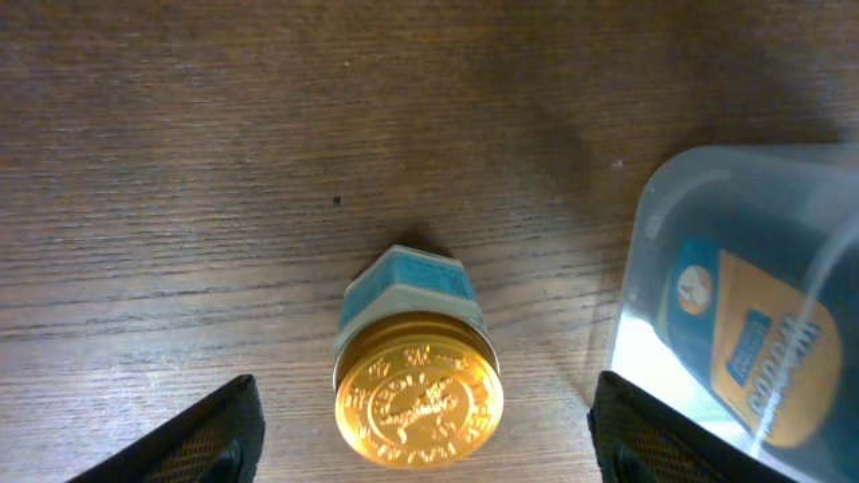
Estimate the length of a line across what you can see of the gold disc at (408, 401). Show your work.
Real span ≈ 3.7 cm
Edge pixels: (337, 401), (502, 401)
Span in the image = 502 − 337 = 165 px
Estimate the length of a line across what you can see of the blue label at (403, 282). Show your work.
Real span ≈ 3.5 cm
Edge pixels: (348, 294), (463, 270)
Span in the image = √((463 − 348)² + (294 − 270)²) = 117 px
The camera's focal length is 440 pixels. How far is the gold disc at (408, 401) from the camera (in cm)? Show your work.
Depth = focal length × real span ÷ span in the image = 440 × 3.7 ÷ 165 = 9.9 cm
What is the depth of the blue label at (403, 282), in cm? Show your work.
Depth = focal length × real span ÷ span in the image = 440 × 3.5 ÷ 117 = 13.2 cm
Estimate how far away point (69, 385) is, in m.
0.148
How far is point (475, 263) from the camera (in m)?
0.144
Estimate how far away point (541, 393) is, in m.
0.165
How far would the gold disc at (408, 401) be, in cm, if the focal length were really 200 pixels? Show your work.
Depth = focal length × real span ÷ span in the image = 200 × 3.7 ÷ 165 = 4.5 cm
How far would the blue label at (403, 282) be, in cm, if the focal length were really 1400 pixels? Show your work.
Depth = focal length × real span ÷ span in the image = 1400 × 3.5 ÷ 117 = 41.9 cm
